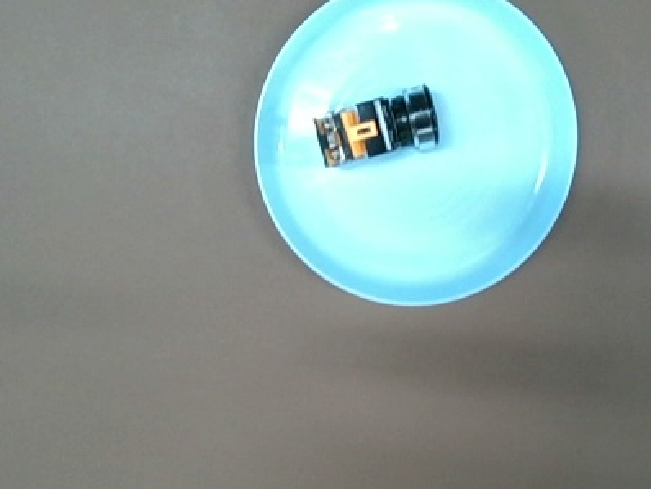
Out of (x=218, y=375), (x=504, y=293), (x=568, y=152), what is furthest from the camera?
(x=218, y=375)

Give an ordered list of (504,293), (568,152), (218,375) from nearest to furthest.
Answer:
(568,152) < (504,293) < (218,375)

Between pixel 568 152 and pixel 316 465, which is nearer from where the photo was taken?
pixel 568 152

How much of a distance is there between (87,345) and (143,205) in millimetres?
102

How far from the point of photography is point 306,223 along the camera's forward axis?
391 millimetres

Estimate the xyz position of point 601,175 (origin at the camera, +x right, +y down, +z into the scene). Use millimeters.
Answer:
(167, -42, 377)

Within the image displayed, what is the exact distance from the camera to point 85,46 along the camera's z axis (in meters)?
0.40

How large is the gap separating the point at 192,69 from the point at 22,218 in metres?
0.14

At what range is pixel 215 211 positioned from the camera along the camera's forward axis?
15.91 inches

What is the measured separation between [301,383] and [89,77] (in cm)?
22.9

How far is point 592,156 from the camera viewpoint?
1.233 ft

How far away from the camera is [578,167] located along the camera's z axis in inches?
14.86

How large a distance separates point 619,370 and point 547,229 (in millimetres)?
110

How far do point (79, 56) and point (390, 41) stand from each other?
186 mm

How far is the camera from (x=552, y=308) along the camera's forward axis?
0.39 metres

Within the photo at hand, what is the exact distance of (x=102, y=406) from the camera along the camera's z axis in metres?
0.43

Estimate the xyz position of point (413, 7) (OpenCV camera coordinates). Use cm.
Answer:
(5.0, -13.4, 36.9)

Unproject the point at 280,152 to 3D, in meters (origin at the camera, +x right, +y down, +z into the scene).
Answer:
(-0.026, -0.054, 0.386)

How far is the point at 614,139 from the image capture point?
373 millimetres

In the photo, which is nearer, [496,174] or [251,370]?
[496,174]

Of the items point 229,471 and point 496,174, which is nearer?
point 496,174

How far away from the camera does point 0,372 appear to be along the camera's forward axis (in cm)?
43.4

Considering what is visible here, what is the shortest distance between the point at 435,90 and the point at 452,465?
0.24 meters
